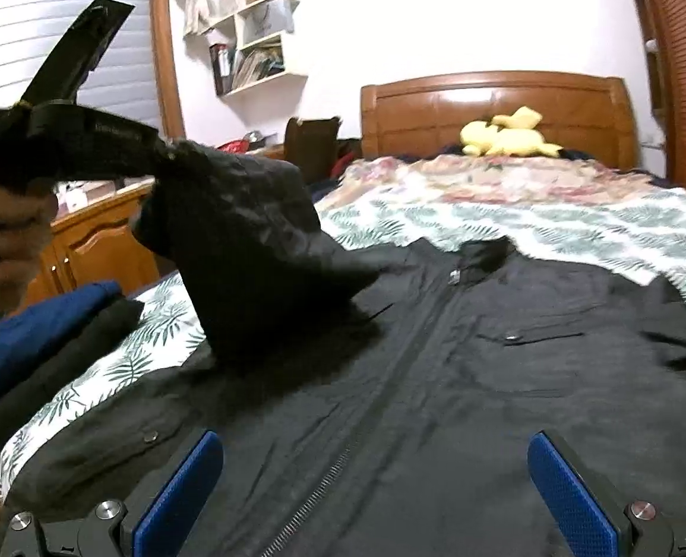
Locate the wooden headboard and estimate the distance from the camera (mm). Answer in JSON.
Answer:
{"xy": [498, 101], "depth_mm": 1462}

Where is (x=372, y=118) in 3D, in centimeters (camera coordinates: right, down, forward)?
(13.2, -82.3, 177.3)

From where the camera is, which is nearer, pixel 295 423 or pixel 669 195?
pixel 295 423

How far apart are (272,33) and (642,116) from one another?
190.2cm

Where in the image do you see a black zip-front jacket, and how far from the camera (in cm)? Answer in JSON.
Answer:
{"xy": [438, 398], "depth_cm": 26.0}

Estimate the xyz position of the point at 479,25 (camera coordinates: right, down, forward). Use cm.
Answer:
(61.3, -127.0, 142.1)

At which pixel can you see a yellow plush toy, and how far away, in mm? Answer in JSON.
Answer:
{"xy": [503, 140], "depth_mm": 1363}

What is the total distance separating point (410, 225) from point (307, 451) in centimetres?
58.9

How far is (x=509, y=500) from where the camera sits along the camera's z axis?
0.165 m

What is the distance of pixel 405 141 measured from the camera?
5.589ft

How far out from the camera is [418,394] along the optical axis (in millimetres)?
269

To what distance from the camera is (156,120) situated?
5.350ft

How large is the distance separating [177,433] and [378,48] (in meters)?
1.972

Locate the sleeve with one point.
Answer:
[248,256]

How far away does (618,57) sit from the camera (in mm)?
1149

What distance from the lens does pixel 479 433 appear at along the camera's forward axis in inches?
8.61

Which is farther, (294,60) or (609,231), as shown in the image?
(294,60)

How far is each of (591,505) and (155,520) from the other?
105 mm

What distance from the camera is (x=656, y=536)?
0.042m

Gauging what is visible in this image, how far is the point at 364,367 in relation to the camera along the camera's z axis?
313 mm

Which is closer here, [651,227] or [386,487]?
[386,487]
